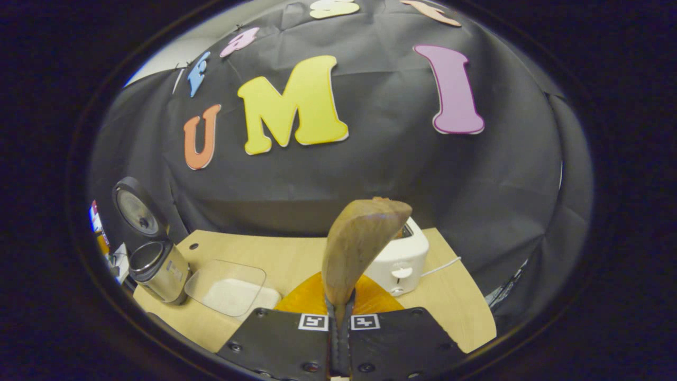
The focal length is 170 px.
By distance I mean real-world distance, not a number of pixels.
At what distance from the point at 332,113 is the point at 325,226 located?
36.5cm

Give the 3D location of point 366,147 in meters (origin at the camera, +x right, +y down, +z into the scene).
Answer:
(0.076, -0.162, 0.395)

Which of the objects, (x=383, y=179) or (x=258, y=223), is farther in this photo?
(x=258, y=223)

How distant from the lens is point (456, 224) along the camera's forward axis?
0.46m

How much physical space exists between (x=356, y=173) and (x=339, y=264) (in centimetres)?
37.0

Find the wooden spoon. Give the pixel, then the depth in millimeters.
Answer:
[357, 244], 78 millimeters

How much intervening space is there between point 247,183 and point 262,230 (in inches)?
8.42

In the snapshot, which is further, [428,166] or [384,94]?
[428,166]

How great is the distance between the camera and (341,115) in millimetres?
369

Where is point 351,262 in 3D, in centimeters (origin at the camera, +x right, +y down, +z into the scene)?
(0.8, 3.1, 8.0)

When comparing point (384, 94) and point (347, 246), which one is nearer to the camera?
point (347, 246)

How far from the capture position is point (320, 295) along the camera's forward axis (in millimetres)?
97

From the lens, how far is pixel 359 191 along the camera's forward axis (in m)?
0.45

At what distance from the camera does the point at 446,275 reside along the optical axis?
343 millimetres

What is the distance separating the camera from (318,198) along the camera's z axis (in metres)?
0.47

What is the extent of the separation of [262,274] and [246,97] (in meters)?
0.60

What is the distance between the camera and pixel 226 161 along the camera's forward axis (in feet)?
1.63

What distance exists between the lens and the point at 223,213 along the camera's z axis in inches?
24.20

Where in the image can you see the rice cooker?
(159, 272)
